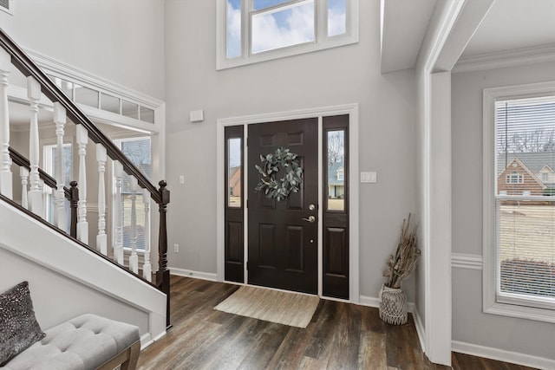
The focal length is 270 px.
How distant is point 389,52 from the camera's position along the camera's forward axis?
2.38 m

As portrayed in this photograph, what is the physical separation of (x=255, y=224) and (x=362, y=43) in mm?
2365

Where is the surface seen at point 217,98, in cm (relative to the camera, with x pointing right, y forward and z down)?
(-79, 355, -114)

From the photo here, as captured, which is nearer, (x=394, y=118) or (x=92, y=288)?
(x=92, y=288)

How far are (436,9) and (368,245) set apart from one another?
6.92ft

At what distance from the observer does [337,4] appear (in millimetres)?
3062

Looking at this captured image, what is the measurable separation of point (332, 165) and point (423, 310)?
62.5 inches

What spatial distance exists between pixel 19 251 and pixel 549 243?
131 inches

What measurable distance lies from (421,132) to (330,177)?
101cm

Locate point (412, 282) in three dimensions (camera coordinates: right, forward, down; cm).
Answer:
(134, 269, 97)

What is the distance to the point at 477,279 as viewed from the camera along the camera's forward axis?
2086mm

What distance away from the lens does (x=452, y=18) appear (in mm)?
1413

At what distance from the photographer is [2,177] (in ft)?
4.69

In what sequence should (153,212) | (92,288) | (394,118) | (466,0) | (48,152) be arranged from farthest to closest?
(48,152)
(153,212)
(394,118)
(92,288)
(466,0)

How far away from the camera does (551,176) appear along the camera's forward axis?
1.92 meters

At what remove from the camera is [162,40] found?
3.85m

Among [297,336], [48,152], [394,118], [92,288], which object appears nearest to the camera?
[92,288]

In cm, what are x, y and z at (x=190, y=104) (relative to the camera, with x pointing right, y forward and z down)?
(-119, 371, -110)

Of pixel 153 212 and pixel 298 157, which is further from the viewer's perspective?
pixel 153 212

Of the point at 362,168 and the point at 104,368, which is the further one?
the point at 362,168

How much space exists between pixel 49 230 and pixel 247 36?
302cm

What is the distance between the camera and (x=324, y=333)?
233 cm

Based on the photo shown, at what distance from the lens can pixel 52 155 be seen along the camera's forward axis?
5008mm
